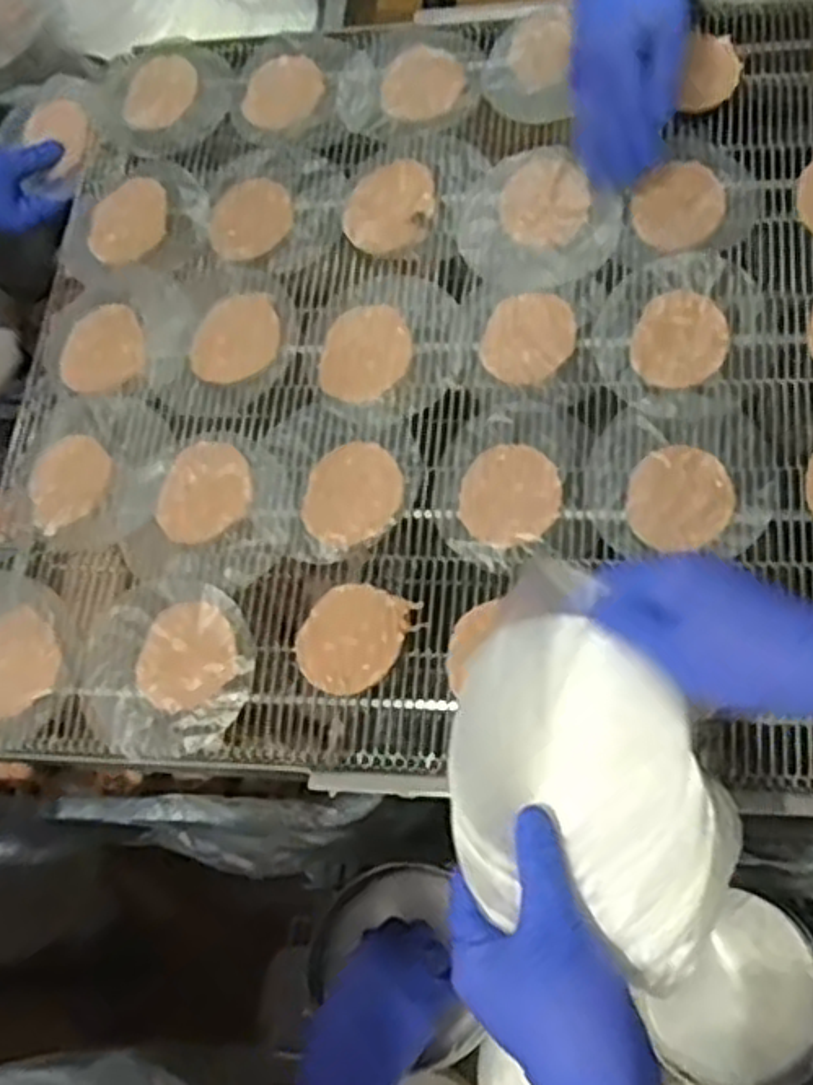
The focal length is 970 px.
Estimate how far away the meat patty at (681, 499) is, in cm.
62.5
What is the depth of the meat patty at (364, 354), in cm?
69.9
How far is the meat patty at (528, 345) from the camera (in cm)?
68.2
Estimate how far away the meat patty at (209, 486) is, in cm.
67.5
